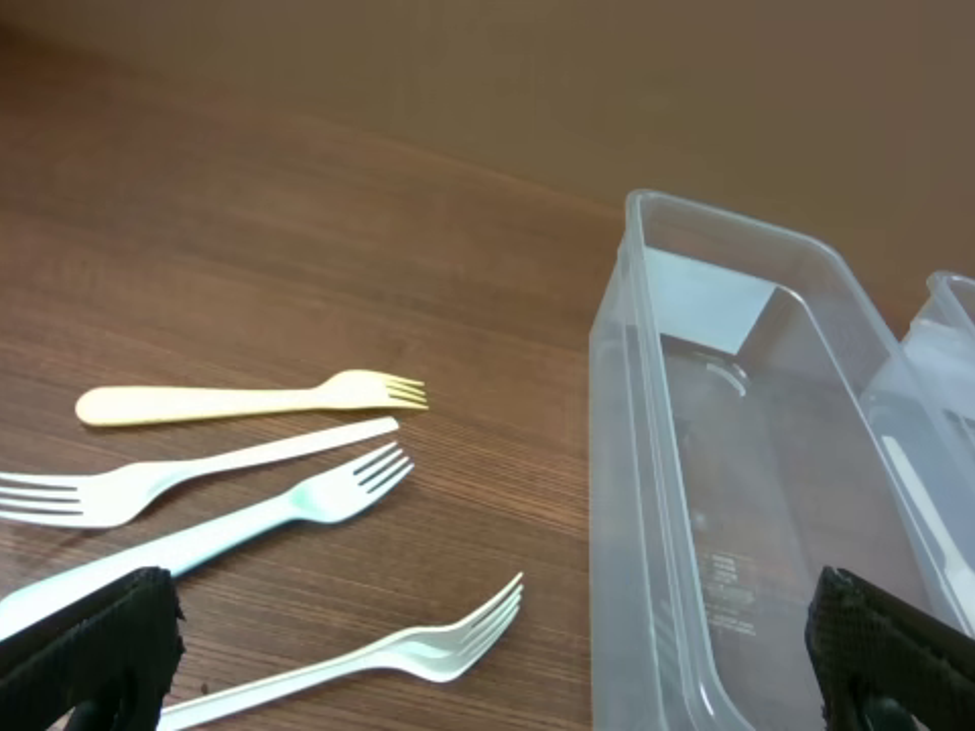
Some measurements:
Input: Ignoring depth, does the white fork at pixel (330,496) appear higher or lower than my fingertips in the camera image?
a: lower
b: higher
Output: b
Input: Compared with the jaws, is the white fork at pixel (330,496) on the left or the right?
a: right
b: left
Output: b
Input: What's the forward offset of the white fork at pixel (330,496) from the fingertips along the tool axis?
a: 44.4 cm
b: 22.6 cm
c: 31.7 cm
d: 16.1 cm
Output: d
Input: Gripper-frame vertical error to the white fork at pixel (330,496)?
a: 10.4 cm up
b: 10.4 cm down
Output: b
